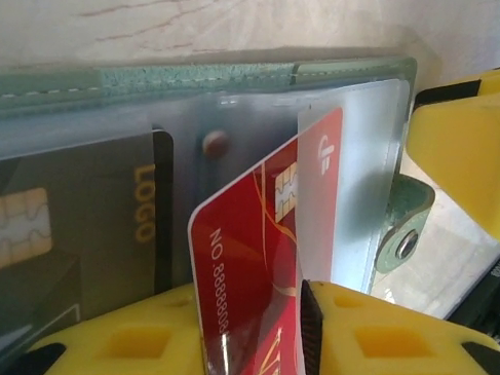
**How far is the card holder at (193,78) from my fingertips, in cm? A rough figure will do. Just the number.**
5

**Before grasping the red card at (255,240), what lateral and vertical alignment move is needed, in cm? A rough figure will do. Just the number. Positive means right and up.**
[0, 2]

